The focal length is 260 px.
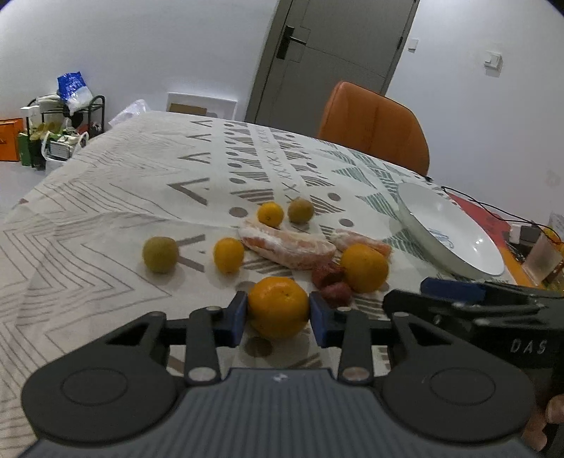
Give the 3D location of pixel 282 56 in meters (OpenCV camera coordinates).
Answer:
(0.020, -1.099, 1.337)

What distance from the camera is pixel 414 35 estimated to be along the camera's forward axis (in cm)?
118.0

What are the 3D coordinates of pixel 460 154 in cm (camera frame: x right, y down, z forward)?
(84.6, -37.6, 97.0)

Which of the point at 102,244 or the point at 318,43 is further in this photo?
the point at 318,43

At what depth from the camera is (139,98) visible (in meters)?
1.351

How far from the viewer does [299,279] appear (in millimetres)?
205

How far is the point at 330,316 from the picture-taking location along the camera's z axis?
108mm

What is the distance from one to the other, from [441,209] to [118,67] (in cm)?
184.1

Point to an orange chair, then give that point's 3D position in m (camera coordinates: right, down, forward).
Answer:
(374, 127), at (0.323, -0.368, 0.800)

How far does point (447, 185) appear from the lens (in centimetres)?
105.5

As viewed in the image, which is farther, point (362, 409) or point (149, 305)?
point (149, 305)

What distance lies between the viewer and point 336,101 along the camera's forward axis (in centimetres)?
68.3

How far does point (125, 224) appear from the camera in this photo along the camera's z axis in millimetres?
191

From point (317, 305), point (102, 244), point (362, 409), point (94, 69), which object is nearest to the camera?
point (362, 409)

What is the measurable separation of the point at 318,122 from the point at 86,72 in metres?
1.664

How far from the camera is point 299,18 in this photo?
118.1cm

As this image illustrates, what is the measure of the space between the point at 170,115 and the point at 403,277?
1.570 feet

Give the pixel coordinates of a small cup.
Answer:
[543, 259]

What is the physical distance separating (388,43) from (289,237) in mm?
1849
